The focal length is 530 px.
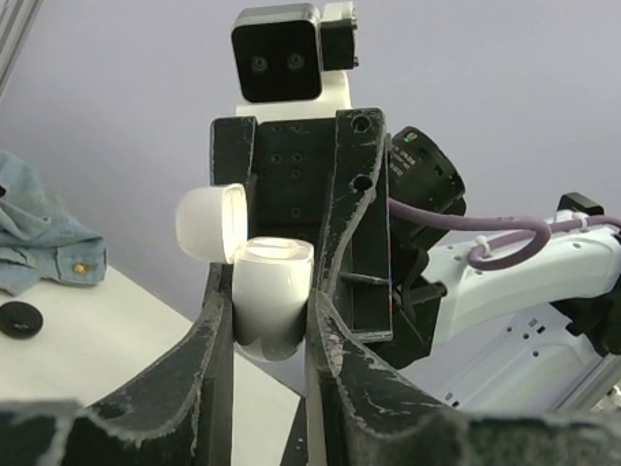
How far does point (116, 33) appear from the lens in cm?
78.8

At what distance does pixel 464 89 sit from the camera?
730 millimetres

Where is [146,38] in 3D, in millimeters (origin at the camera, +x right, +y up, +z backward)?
(-246, 290, -783)

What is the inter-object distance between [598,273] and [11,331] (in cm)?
55.8

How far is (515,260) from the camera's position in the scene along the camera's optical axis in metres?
0.40

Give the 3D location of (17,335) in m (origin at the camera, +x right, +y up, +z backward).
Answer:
(-0.312, -0.109, -0.545)

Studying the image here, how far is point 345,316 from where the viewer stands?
21.5 cm

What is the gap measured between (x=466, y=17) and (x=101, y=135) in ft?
1.84

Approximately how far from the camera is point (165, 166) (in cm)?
81.8

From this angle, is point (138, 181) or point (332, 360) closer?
point (332, 360)

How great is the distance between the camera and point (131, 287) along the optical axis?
2.533 feet

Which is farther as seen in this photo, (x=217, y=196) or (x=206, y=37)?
(x=206, y=37)

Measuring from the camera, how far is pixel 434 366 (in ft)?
2.73

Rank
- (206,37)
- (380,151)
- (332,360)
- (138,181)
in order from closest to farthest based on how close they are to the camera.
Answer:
(332,360) → (380,151) → (206,37) → (138,181)

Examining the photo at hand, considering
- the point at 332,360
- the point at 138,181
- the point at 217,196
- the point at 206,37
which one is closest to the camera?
the point at 332,360

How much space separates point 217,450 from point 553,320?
0.45 m

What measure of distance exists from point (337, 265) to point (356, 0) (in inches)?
24.97

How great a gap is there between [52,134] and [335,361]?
87.2 centimetres

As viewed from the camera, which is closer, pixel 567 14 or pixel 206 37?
pixel 567 14

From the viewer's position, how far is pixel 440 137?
0.75m

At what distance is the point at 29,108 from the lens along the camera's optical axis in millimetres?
834

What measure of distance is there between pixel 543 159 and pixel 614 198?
10.7 centimetres

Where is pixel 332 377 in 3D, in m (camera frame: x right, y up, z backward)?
(0.004, -0.024, -0.088)
